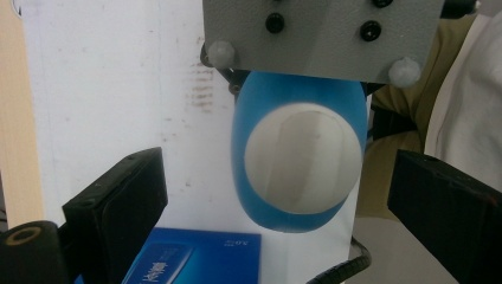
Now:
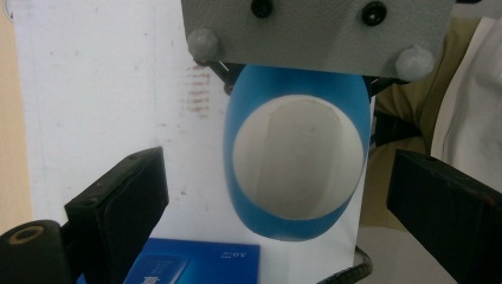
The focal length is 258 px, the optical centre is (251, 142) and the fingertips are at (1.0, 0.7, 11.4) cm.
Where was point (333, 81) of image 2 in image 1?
[335, 88]
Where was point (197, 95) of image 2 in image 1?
[201, 90]
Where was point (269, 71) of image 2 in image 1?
[277, 78]
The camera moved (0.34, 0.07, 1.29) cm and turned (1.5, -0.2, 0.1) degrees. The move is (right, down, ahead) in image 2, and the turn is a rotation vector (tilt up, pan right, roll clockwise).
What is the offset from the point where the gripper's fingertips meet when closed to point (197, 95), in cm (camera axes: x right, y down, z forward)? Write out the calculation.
Same point in image 1: (201, 90)
Lens distortion: small
Without the rotation = (201, 90) rotated by (-1.5, 0.2, -0.1) degrees = (202, 97)
Parallax in x = 202 - 197 = 5 px, too small to triangulate
Depth: about 35.6 cm
Right of the camera = (x - centre x) * depth / focal length = (197 - 251) * 35.6 / 258 = -7.5 cm
Down from the camera = (y - centre y) * depth / focal length = (95 - 142) * 35.6 / 258 = -6.5 cm
From the fingertips = (right, down, depth) - fingertips = (-7.5, -6.5, 35.6) - (1.0, 0.7, 11.4) = (-8.5, -7.2, 24.2) cm
Between the fingers? no
